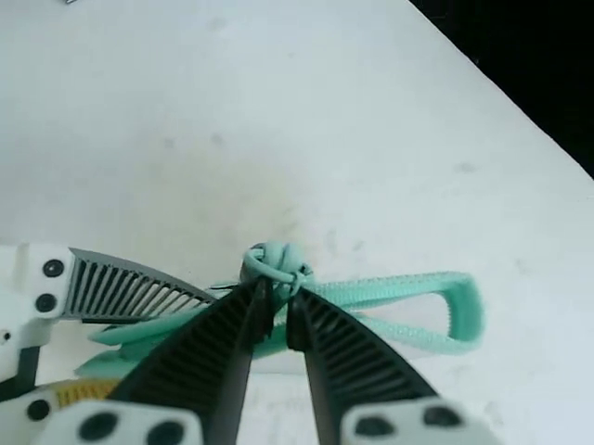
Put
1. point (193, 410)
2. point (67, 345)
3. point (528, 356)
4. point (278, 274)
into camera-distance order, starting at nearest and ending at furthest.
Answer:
point (193, 410) < point (278, 274) < point (67, 345) < point (528, 356)

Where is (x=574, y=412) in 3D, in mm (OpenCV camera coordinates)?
(238, 169, 372)

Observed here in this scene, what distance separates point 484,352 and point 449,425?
332 millimetres

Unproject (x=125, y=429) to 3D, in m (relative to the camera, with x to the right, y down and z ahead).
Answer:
(-0.031, 0.036, 0.072)

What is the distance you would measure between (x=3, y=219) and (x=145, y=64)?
7.03 inches

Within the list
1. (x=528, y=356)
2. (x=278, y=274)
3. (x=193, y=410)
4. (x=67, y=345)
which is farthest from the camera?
(x=528, y=356)

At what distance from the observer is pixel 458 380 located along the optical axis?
1.176 ft

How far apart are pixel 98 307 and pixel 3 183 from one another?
0.22 meters

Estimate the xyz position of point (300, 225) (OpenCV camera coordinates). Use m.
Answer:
(-0.006, 0.002, 0.372)

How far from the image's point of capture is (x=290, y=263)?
0.15 m

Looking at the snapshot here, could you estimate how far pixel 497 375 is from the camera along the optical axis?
1.207ft

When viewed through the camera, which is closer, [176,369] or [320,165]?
[176,369]

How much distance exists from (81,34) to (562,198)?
1.639ft

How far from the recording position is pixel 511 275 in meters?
0.40

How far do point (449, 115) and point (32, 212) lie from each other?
39.8 cm

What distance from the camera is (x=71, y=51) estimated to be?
1.229 feet

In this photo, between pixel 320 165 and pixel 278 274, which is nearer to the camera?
pixel 278 274

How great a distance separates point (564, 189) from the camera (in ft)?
1.46

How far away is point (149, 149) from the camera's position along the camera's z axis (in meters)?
0.36

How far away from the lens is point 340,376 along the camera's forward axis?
0.09 meters

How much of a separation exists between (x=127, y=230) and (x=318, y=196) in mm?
165

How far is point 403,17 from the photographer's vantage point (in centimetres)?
47.5

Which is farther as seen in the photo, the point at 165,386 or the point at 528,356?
the point at 528,356
